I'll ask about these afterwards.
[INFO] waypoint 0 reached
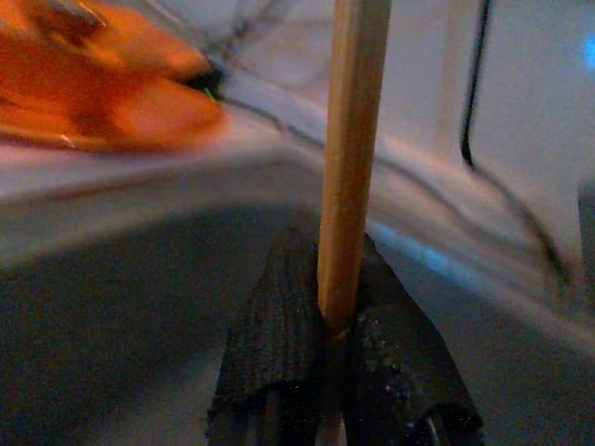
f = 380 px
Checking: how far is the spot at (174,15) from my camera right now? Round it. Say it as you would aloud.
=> Forty-four centimetres
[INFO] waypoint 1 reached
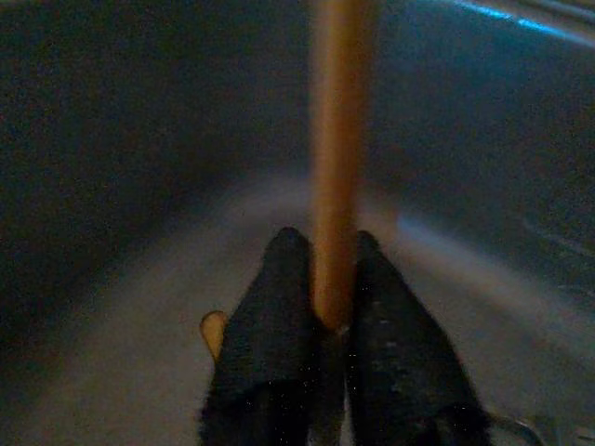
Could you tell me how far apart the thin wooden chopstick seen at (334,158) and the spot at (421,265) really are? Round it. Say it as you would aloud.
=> Twenty-five centimetres
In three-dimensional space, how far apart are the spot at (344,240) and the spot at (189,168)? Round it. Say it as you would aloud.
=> Nineteen centimetres
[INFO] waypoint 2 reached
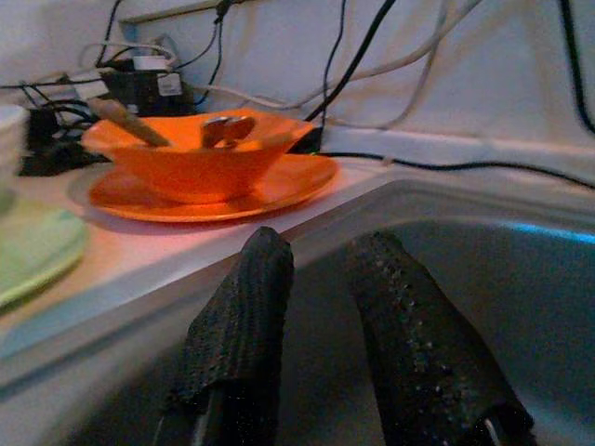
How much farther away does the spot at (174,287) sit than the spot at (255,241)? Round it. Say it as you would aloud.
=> Ten centimetres
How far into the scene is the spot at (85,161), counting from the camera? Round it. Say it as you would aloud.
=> Forty-six centimetres
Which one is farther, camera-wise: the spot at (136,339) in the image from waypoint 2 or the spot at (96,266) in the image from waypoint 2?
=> The spot at (96,266) in the image from waypoint 2
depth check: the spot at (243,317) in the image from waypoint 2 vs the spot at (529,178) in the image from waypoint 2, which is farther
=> The spot at (529,178) in the image from waypoint 2
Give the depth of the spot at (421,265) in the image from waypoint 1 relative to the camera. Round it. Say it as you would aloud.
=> Twenty-nine centimetres
